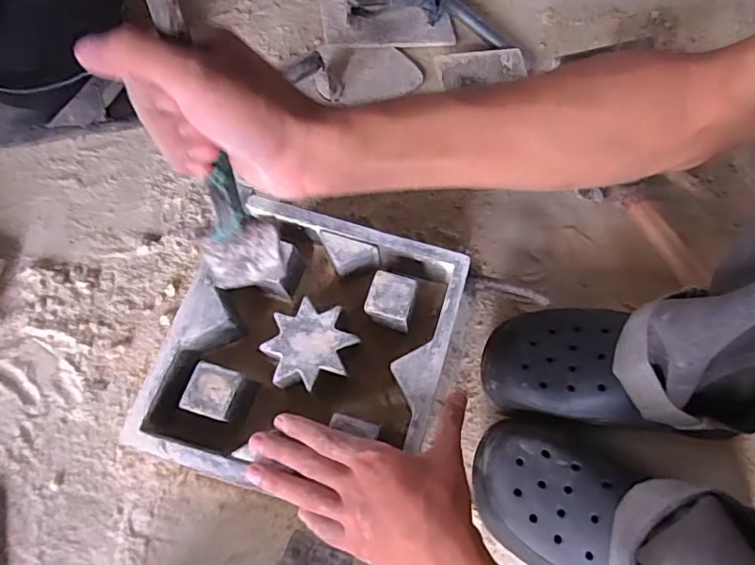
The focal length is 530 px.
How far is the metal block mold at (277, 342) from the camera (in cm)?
47.3
